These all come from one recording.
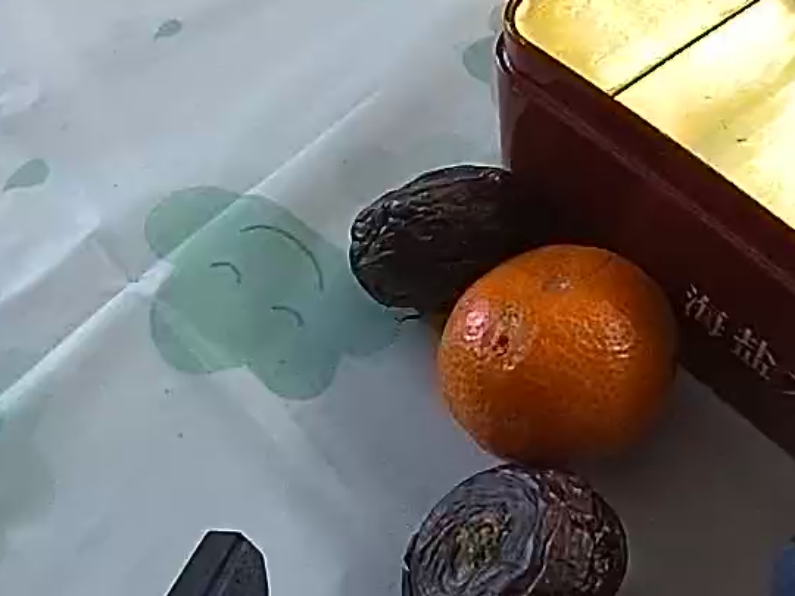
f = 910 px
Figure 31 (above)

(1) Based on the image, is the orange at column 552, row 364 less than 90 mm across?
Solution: yes
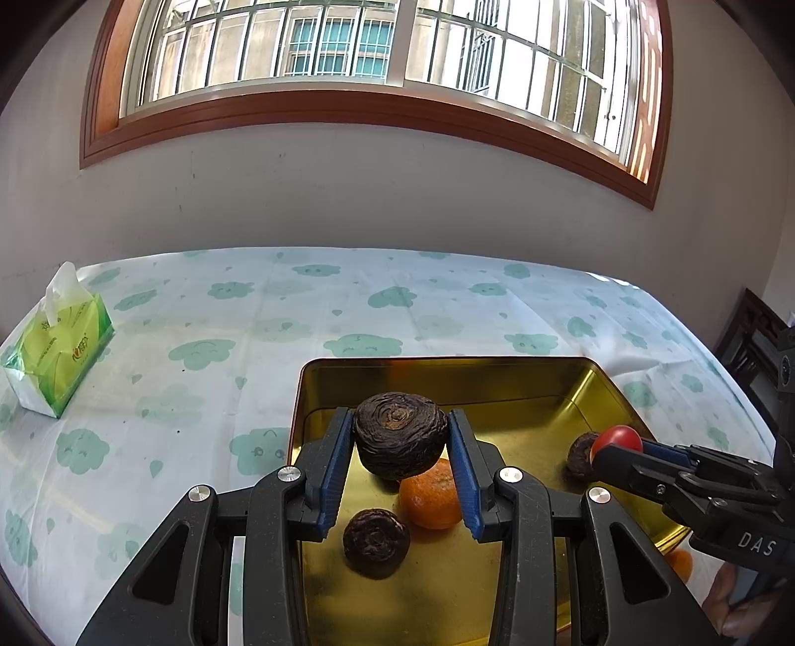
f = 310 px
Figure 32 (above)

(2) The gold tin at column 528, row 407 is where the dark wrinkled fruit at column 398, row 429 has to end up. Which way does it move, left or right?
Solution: right
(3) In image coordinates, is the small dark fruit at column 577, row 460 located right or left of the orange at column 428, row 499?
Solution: right
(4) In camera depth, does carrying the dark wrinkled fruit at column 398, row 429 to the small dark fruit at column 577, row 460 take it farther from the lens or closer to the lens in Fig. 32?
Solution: farther
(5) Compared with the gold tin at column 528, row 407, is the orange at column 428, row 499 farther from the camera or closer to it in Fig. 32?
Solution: closer
